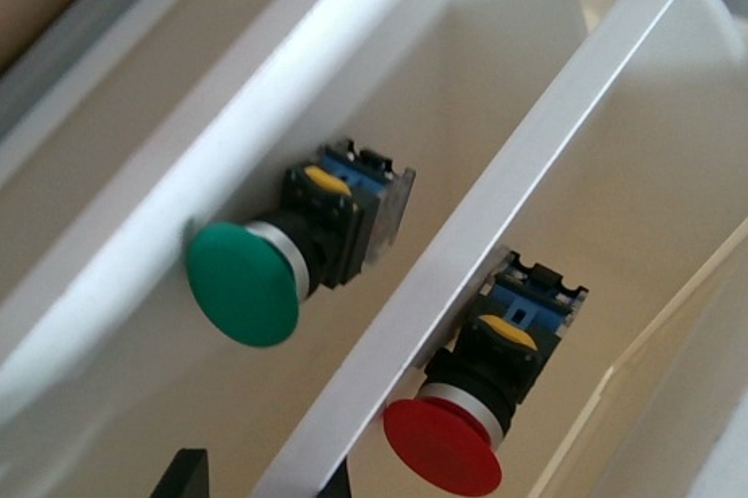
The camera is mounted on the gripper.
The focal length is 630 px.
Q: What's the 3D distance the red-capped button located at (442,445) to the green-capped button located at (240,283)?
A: 2.8 in
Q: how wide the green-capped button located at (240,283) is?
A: 1.5 in
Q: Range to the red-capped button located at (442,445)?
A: 6.8 in
